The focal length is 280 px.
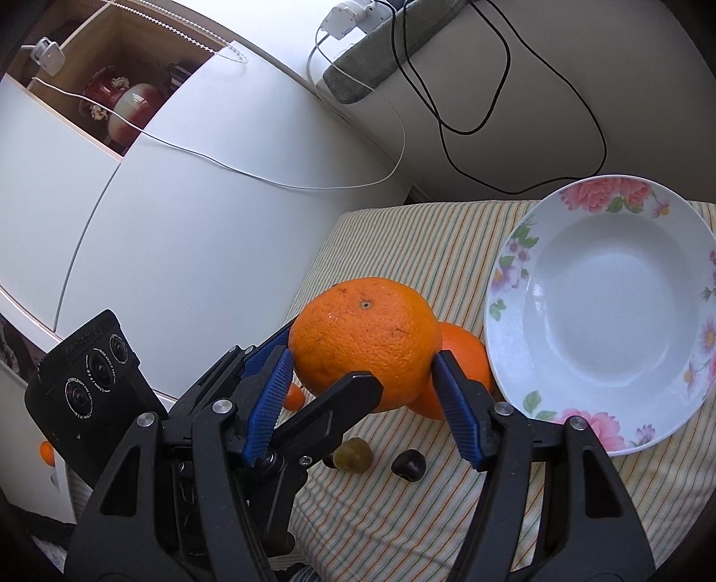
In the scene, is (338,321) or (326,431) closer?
(326,431)

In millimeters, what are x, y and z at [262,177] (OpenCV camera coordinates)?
(-164, -180, 421)

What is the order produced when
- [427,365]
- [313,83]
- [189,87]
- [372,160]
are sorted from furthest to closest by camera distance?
1. [372,160]
2. [313,83]
3. [189,87]
4. [427,365]

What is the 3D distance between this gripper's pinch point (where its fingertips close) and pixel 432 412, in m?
0.067

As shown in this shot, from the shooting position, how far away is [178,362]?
1.224ft

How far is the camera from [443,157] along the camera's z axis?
456mm

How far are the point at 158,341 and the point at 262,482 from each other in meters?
0.410

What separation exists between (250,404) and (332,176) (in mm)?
480

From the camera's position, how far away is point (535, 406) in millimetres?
119

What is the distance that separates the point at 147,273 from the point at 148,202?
0.111 meters

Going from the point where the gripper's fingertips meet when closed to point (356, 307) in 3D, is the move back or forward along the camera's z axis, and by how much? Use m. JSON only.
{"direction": "back", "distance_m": 0.018}

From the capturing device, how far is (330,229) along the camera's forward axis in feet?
1.655

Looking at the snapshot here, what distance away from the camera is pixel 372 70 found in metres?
0.332

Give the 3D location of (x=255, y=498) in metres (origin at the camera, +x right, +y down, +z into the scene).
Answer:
(-0.032, 0.065, 0.060)

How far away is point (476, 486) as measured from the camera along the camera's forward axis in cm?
13.5

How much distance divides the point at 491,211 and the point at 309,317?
212 mm

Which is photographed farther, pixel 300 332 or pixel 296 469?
pixel 300 332

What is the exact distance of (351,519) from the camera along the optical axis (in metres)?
0.179

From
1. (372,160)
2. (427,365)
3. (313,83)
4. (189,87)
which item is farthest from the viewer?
(372,160)

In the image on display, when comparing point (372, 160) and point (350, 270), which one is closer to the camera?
point (350, 270)

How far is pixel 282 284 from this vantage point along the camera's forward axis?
467 millimetres

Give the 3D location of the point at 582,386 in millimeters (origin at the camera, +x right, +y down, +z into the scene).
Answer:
(130, 60, 113)

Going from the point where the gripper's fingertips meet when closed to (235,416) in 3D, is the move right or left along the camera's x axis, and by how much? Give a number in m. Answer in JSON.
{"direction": "left", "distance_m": 0.038}

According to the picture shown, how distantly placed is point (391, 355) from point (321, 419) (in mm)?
36

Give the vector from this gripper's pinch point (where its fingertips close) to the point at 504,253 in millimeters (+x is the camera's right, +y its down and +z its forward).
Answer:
(101, -58, 46)

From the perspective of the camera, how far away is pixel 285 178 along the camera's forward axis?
444 millimetres

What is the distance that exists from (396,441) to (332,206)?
16.31 inches
